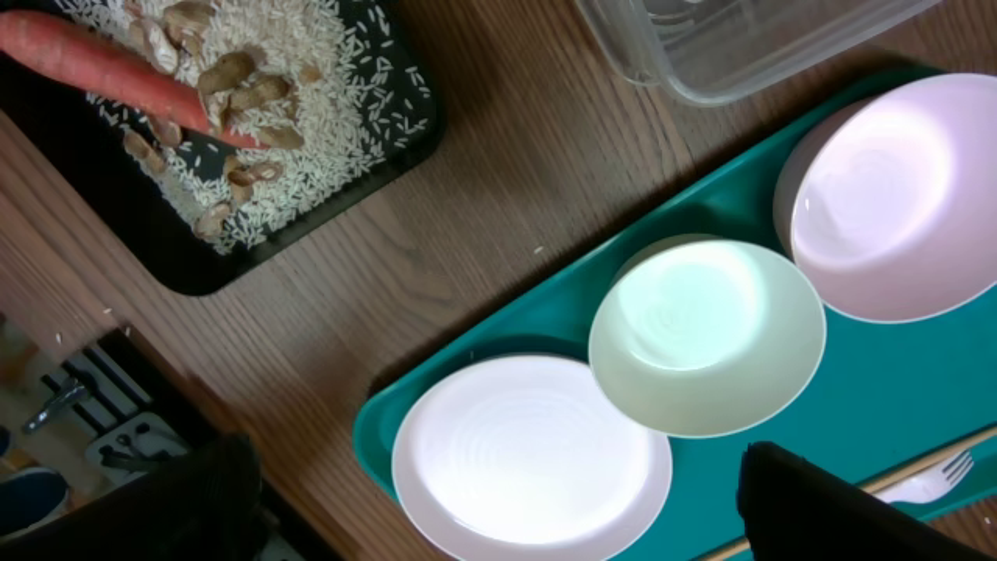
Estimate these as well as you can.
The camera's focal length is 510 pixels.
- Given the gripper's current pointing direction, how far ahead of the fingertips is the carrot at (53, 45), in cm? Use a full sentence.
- Moving straight along its axis, the tool tip reaches the level of the carrot at (53, 45) after 20.2 cm.
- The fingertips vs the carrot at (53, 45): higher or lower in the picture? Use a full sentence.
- In the picture, the fingertips appear lower than the carrot at (53, 45).
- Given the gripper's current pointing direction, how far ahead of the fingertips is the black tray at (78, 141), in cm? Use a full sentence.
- Moving straight along its axis, the tool tip reaches the level of the black tray at (78, 141) after 21.2 cm.
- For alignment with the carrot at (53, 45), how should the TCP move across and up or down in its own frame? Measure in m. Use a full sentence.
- The alignment correction needed for the carrot at (53, 45) in the gripper's own frame is 0.220 m left and 0.068 m up.
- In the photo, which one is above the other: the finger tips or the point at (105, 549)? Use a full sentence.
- The finger tips appear above the point at (105, 549) in the photo.
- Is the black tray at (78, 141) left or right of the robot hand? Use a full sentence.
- Measured against the claw, the black tray at (78, 141) lies left.
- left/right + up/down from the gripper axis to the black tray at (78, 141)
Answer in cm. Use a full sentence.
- Aligning the claw with the black tray at (78, 141) in gripper coordinates takes 23.4 cm left and 2.0 cm up.
